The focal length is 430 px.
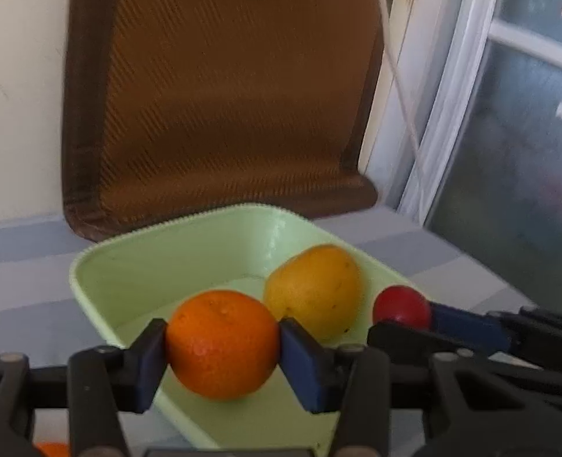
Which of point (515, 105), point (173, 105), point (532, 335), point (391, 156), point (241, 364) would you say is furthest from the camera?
point (391, 156)

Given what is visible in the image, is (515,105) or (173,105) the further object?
(515,105)

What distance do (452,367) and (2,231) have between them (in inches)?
14.41

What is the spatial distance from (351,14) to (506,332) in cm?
38.5

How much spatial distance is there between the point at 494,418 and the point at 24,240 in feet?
1.18

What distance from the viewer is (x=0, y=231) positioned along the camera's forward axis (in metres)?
0.32

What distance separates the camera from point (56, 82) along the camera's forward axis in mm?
313

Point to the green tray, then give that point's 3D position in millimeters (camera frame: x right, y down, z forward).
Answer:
(101, 270), at (-104, 25, 237)

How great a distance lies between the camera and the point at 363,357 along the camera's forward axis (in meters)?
0.10

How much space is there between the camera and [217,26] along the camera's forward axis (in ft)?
1.17

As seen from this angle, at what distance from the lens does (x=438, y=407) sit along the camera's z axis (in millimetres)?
80

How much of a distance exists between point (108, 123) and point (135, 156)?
4.6cm

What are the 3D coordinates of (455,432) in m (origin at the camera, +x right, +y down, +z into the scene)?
(0.031, 0.034, 0.064)

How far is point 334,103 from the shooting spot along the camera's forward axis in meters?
0.51

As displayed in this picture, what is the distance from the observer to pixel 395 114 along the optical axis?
581 millimetres

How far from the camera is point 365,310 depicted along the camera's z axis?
28.4 cm

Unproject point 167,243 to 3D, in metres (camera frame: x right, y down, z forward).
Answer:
(-0.073, 0.010, 0.276)

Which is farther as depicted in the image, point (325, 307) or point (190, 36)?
point (190, 36)
